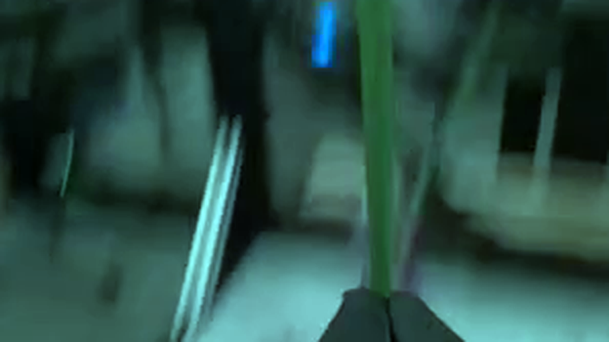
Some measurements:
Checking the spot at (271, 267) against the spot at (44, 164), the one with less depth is the spot at (271, 267).
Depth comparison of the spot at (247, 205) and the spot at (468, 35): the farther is the spot at (468, 35).
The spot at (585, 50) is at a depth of 31.0 inches.
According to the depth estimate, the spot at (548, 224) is 22.4 inches from the camera.
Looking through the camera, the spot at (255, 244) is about 23.6 inches away.
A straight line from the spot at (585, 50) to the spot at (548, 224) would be 12.4 inches long.
